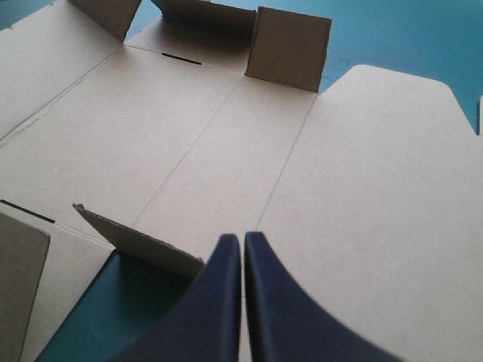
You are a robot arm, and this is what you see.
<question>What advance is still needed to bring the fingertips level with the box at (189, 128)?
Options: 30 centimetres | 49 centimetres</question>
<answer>30 centimetres</answer>
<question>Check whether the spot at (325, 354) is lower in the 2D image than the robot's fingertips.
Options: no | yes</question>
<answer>yes</answer>
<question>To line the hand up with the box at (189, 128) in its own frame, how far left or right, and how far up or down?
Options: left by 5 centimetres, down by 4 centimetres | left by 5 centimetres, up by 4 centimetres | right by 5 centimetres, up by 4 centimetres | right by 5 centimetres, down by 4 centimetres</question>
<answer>left by 5 centimetres, down by 4 centimetres</answer>
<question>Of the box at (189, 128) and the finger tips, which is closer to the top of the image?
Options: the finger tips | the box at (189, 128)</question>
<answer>the box at (189, 128)</answer>
